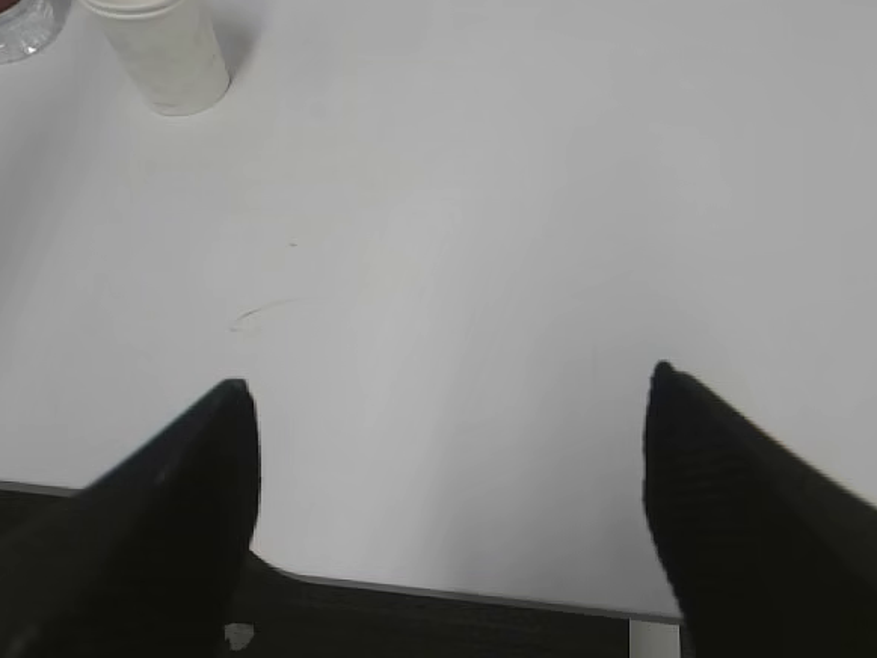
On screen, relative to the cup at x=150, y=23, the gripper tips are lower.
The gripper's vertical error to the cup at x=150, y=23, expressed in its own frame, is 2.8 centimetres up.
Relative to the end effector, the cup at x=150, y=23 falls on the left.
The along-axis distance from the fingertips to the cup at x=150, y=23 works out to 31.5 centimetres.
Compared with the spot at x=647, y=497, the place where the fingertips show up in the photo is higher.
